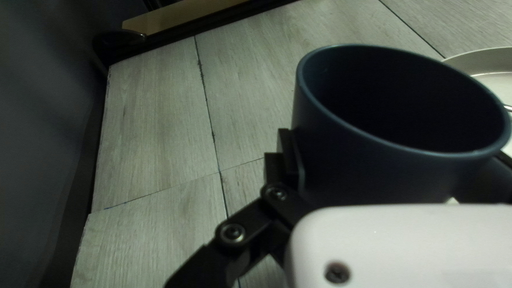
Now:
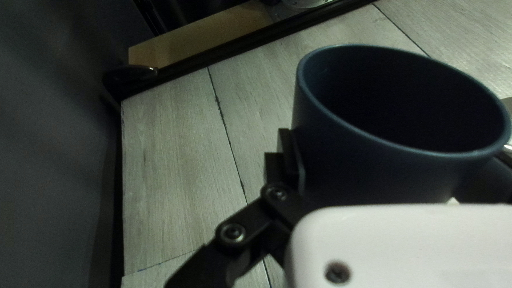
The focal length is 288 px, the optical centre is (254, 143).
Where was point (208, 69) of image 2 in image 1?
[194, 37]
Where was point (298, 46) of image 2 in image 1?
[282, 16]
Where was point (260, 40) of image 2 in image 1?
[247, 12]
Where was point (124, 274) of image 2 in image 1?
[91, 212]
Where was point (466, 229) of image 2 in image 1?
on the gripper
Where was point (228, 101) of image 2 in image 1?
[210, 63]
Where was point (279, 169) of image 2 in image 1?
on the gripper
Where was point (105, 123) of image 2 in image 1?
[90, 81]
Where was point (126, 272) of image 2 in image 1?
[92, 210]
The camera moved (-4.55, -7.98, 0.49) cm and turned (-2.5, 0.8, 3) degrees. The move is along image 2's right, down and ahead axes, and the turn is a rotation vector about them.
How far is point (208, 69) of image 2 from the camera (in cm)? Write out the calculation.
Same point in image 1: (194, 37)
Lens distortion: small
Corrected for the turn = (194, 37) rotated by (2.5, -0.8, -3) degrees = (183, 26)
Disparity in y = 26 - 69 = -43 px
Pixels from centre = 26 - 143 = -117 px
Depth = (focal length × move down - pixels from centre × move ahead) / disparity = (288 × (-7.98) - (-117) × 0.49) / (-43) = (-2298.24 - (-57.33)) / (-43) = -2240.91 / (-43) = 52.1 cm
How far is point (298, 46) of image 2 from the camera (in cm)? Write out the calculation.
Same point in image 1: (282, 16)
Lens distortion: small
Corrected for the turn = (282, 16) rotated by (2.5, -0.8, -3) degrees = (271, 0)
Disparity in y = 0 - 46 = -46 px
Pixels from centre = 0 - 143 = -143 px
Depth = (focal length × move down - pixels from centre × move ahead) / disparity = (288 × (-7.98) - (-143) × 0.49) / (-46) = (-2298.24 - (-70.07)) / (-46) = -2228.17 / (-46) = 48.4 cm
